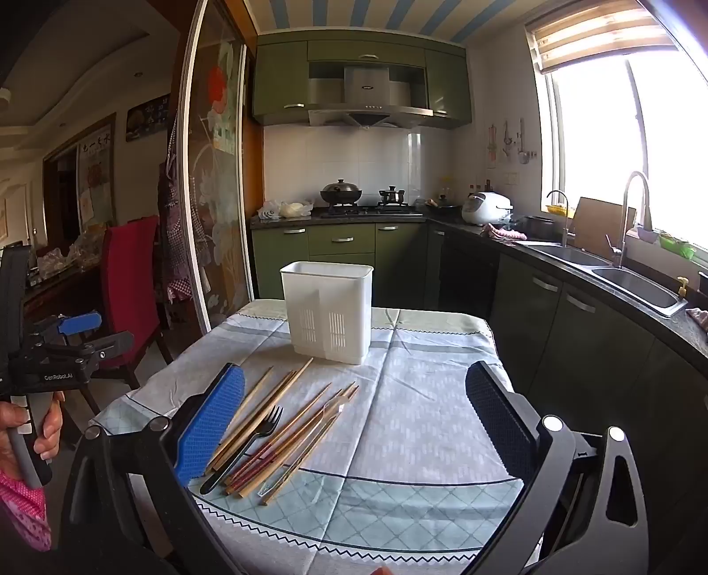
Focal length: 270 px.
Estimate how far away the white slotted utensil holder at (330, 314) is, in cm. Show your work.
Actual size ≈ 16.7 cm
Opposite edges: (324, 358), (327, 262)
Apparent size = sqrt((327 - 324)^2 + (358 - 262)^2) = 96 px
Depth = focal length * actual size / apparent size = 270 * 16.7 / 96 = 47.0 cm
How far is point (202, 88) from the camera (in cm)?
83.6
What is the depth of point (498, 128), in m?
1.566
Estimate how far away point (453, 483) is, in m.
0.230
